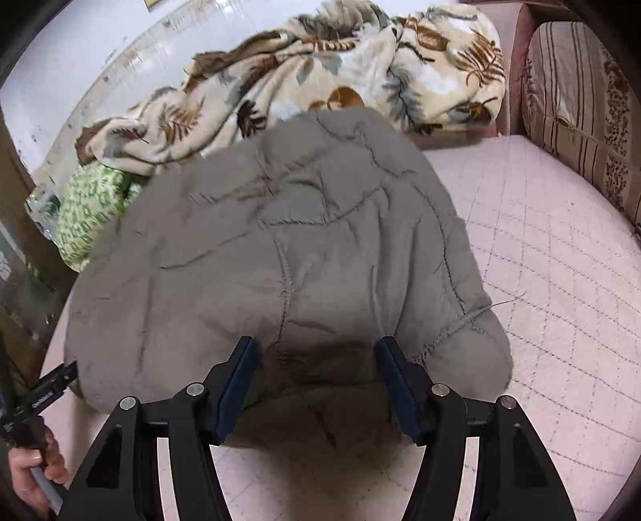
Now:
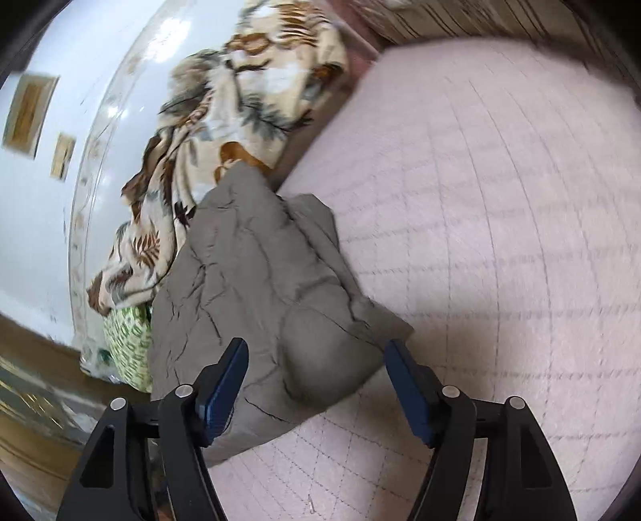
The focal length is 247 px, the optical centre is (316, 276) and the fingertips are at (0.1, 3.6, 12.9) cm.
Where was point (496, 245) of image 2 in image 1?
[574, 351]
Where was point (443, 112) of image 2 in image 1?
[563, 224]
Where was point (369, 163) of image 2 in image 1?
[488, 213]
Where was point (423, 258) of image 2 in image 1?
[521, 326]
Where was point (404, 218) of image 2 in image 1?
[515, 283]
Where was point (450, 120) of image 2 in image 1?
[567, 235]
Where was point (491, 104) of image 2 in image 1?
[597, 248]
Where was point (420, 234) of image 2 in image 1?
[524, 305]
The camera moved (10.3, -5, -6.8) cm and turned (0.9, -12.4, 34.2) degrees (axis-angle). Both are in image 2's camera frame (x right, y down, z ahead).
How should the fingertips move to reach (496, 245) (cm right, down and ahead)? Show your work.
In image 1: (574, 351)
Lens distortion: too large to triangulate
Depth ≈ 12.3 cm
Right of the camera ≈ 11.1 cm
Down from the camera ≈ -1.9 cm
From the fingertips = (right, down, depth) - fingertips = (11.1, -1.9, 12.3) - (0.1, 3.6, 12.9) = (11.0, -5.5, -0.6) cm
Between the fingers? no
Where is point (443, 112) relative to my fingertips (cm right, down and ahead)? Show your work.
In image 1: (563, 224)
Lens distortion: too large to triangulate
Depth ≈ 18.3 cm
Right of the camera ≈ 12.7 cm
Down from the camera ≈ -16.5 cm
From the fingertips = (right, down, depth) - fingertips = (12.7, -16.5, 18.3) - (0.1, 3.6, 12.9) = (12.6, -20.1, 5.4) cm
Between the fingers? no
